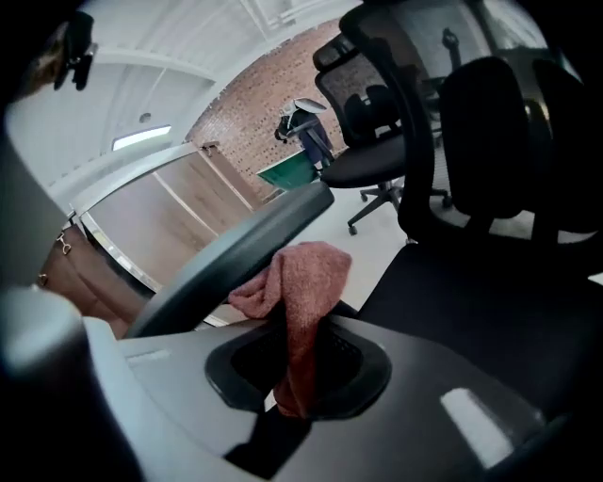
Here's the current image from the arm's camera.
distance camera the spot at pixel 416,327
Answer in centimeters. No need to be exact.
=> The camera is 13 centimeters from the spot at pixel 416,327.
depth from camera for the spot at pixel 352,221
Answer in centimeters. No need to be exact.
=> About 90 centimeters.
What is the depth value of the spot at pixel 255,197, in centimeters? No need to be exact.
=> The camera is 110 centimeters from the spot at pixel 255,197.
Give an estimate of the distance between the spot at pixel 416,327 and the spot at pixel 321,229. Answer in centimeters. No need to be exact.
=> Close to 111 centimeters.
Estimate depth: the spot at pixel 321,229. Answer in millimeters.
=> 1218 millimeters from the camera.
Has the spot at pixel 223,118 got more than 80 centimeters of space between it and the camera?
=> Yes.
